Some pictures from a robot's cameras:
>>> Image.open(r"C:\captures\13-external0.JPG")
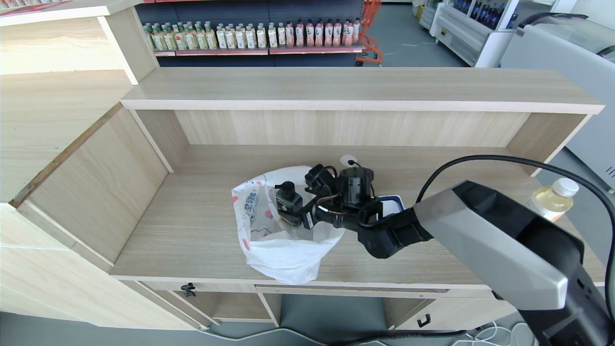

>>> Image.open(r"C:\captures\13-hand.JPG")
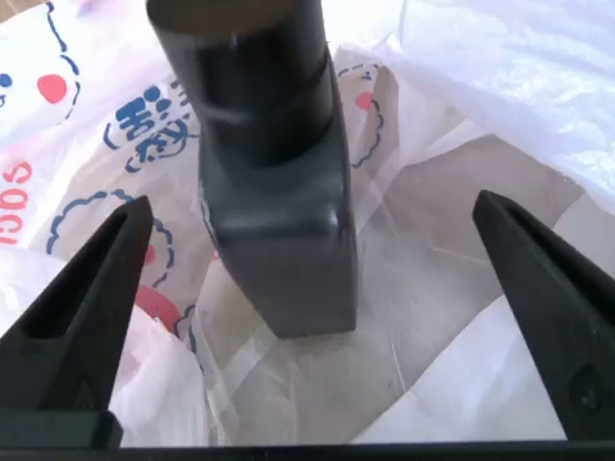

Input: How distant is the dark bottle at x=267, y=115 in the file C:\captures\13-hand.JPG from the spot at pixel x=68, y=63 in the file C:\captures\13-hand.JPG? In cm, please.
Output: 12.5
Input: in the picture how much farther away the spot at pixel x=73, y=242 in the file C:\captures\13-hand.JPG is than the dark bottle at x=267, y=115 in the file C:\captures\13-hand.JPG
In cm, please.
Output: 10.2
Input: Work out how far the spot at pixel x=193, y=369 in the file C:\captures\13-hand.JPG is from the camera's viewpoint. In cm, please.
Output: 15.2
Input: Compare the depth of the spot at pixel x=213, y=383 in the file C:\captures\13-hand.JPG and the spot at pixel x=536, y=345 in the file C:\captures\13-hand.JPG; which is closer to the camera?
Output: spot at pixel x=536, y=345 in the file C:\captures\13-hand.JPG
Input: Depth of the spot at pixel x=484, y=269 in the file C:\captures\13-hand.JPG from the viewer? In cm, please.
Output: 17.7
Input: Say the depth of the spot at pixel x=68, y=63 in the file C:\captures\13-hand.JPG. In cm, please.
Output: 15.6
